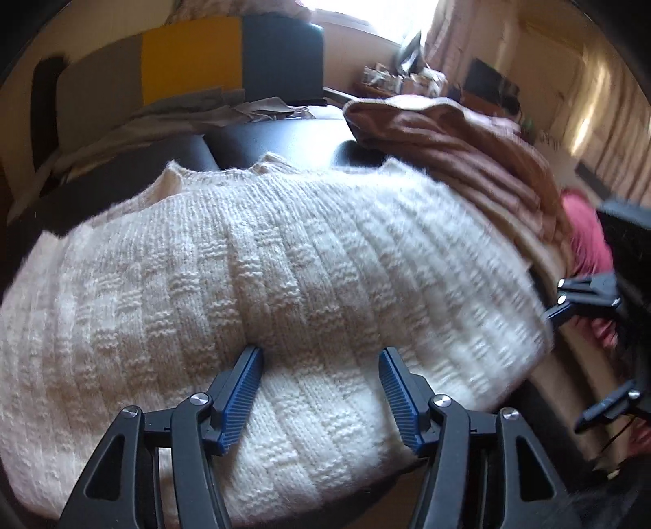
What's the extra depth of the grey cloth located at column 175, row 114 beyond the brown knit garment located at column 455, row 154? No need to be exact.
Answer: Around 0.25 m, I think.
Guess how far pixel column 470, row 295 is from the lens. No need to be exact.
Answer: Its depth is about 0.15 m.
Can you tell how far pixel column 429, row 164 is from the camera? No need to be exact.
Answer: Looks like 0.31 m.
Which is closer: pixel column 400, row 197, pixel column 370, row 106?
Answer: It looks like pixel column 400, row 197 is nearer.
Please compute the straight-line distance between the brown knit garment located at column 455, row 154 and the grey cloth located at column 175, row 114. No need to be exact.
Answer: Just about 0.80 m.
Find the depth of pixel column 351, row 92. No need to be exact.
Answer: It's 1.16 m away.
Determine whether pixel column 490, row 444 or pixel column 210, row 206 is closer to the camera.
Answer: Pixel column 490, row 444, I think.
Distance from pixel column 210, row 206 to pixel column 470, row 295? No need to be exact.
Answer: Close to 0.18 m.
